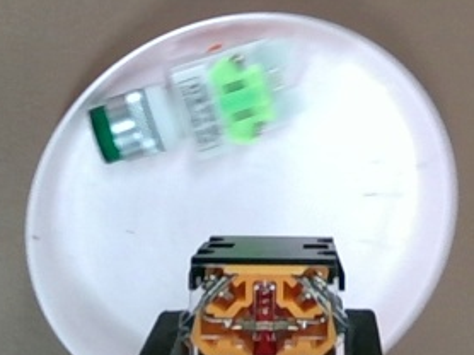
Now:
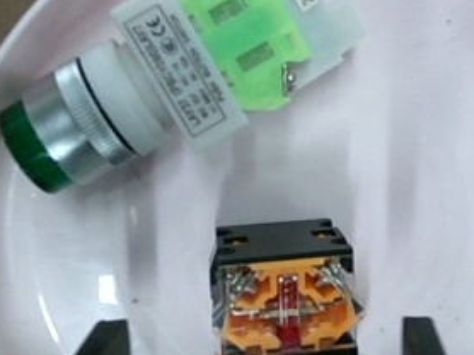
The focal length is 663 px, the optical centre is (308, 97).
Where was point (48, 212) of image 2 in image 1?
[94, 172]
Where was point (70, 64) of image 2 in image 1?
[136, 92]
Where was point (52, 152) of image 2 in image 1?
[116, 140]
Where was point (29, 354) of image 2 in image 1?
[62, 254]
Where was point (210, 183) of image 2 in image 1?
[192, 172]
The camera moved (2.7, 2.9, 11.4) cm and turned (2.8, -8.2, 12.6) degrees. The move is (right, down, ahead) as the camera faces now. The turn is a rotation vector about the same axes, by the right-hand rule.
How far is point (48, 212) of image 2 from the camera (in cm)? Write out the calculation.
Same point in image 1: (94, 172)
Lens distortion: small
Corrected for the turn = (94, 172) rotated by (-2.8, 8.2, -12.6) degrees = (217, 235)
Shift in x = 217 - 48 = 169 px
Pixels from centre = 217 - 308 = -91 px
Depth = (focal length * move right - pixels from centre * move ahead) / shift = (663 * 2.7 - (-91) * 11.4) / 169 = (1790.1 - (-1037.4)) / 169 = 2827.5 / 169 = 16.7 cm
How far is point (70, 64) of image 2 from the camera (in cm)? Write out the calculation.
Same point in image 1: (136, 92)
Lens distortion: small
Corrected for the turn = (136, 92) rotated by (-2.8, 8.2, -12.6) degrees = (240, 150)
Shift in x = 240 - 70 = 170 px
Pixels from centre = 240 - 308 = -68 px
Depth = (focal length * move right - pixels from centre * move ahead) / shift = (663 * 2.7 - (-68) * 11.4) / 170 = (1790.1 - (-775.2)) / 170 = 2565.3 / 170 = 15.1 cm
